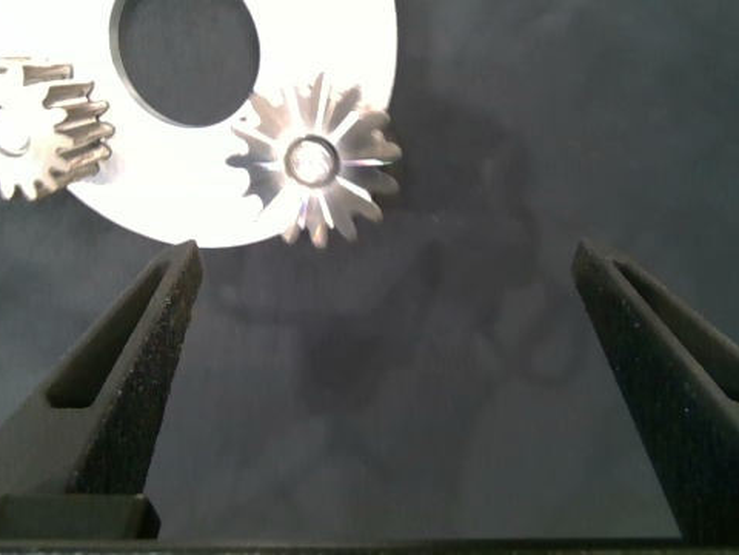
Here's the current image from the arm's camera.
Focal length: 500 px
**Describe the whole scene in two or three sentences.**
Shiny metal toothed parts rest on or beside a bright, flat ring with a round hole, at the upper left of a dark surface. Two dark gripper fingers reach in from the left and right sides with nothing held between them. Faint shadows fall across the otherwise empty surface.

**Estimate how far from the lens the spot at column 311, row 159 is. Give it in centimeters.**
13.9 cm.

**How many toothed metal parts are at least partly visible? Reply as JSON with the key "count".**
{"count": 2}

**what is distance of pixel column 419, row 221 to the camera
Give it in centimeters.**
19.1 cm.

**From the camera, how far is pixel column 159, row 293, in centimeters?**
10.1 cm.

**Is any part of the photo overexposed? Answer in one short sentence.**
Yes, the flat ring near the top left is washed out to bright white.

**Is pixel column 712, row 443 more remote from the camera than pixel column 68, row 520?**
Yes.

